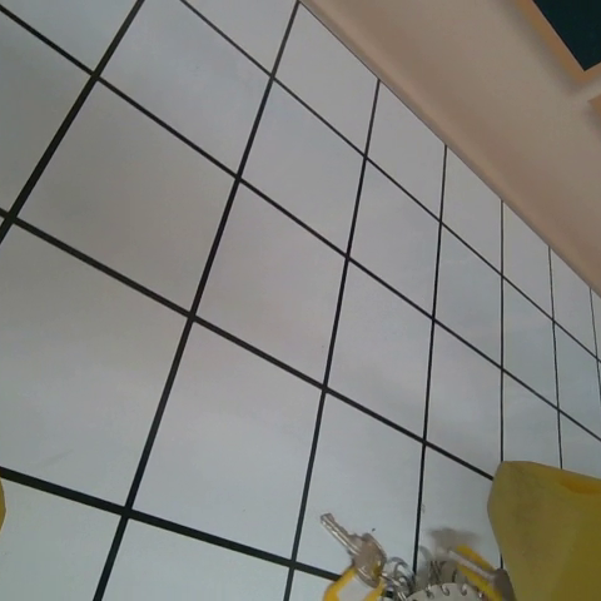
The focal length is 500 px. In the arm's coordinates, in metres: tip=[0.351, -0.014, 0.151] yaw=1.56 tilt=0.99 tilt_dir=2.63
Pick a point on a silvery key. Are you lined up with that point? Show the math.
Silvery key: pixel (348, 536)
Where the gripper would land if lowered vertically: (38, 487)
Offset right in the picture ≈ 0.177 m
Offset up in the picture ≈ -0.026 m
Picture right, in the arm's axes = (cos(yaw), sin(yaw)) = (cos(1.56), sin(1.56)) = (0.011, 1.000)
Picture up, in the arm's axes = (-sin(yaw), cos(yaw)) = (-1.000, 0.011)
Move = offset right * picture right + offset up * picture up = 0.177 * (0.011, 1.000) + (-0.026) * (-1.000, 0.011) = (0.028, 0.177) m
Goal = tip + move = (0.351, -0.014) + (0.028, 0.177) = (0.379, 0.163) m
Distance to move = sqrt(0.028^2 + 0.177^2) = 0.179 m
Lined up (within 0.02 m)? 0.179 >= 0.02, so no
